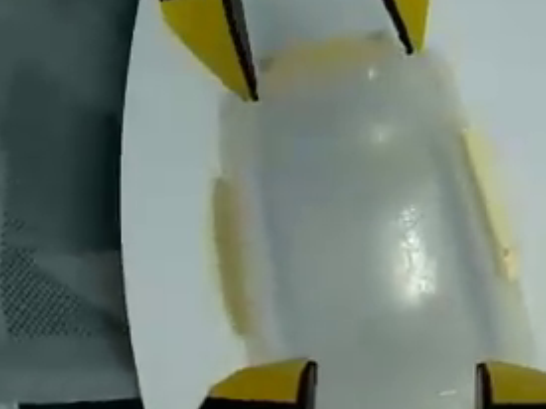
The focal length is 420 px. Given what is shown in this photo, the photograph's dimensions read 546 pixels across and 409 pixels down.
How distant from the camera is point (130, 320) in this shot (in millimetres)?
262

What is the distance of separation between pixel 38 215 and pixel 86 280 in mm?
56

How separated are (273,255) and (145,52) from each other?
0.669 ft

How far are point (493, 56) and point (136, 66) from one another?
275 millimetres

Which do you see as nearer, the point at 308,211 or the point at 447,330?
the point at 447,330

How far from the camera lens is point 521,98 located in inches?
8.61

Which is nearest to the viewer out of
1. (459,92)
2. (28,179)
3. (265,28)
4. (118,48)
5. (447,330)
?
(447,330)

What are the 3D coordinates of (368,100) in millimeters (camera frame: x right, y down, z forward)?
(58, -65, 250)

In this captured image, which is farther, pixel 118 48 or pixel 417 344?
pixel 118 48

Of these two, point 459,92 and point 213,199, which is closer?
point 459,92

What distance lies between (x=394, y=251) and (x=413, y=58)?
127 mm

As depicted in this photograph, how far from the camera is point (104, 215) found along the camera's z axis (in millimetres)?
313

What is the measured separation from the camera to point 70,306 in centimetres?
26.0

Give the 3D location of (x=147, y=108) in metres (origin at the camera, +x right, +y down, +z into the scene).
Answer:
(-0.098, -0.069, 0.305)

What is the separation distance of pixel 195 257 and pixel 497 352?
0.183 meters

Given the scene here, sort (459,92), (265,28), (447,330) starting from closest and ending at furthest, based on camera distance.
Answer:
(447,330), (459,92), (265,28)

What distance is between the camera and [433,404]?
193 millimetres

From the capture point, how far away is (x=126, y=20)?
14.51 inches

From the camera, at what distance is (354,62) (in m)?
0.260

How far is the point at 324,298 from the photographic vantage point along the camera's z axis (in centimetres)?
22.7

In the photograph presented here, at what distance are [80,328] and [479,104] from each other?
299 millimetres

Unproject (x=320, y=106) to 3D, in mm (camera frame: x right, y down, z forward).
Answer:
(29, -62, 259)

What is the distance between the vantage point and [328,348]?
219mm
